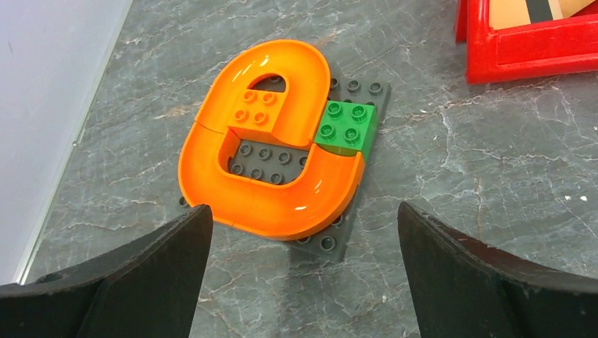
depth from camera for pixel column 431, row 252
10.7 cm

the camera and pixel column 87, row 23 more than 80 cm apart? Answer yes or no.
no

Find the distance between pixel column 290, row 264 and the camera.
21.5 cm

Of the two, pixel column 148, row 243 and pixel column 91, row 320, which is closest to the camera?
pixel column 91, row 320

How much distance separates the camera from pixel column 94, row 58?
38.1 cm

